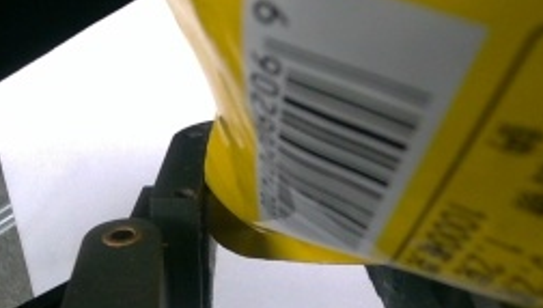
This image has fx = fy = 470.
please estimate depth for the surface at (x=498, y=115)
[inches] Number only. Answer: 1.7
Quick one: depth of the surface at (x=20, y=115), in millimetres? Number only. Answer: 336
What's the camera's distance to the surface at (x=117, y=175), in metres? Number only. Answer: 0.278
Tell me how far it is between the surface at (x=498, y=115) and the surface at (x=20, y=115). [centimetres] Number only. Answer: 36.0
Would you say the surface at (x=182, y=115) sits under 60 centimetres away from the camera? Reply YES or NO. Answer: YES
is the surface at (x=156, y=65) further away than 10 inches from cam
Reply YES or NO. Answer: YES
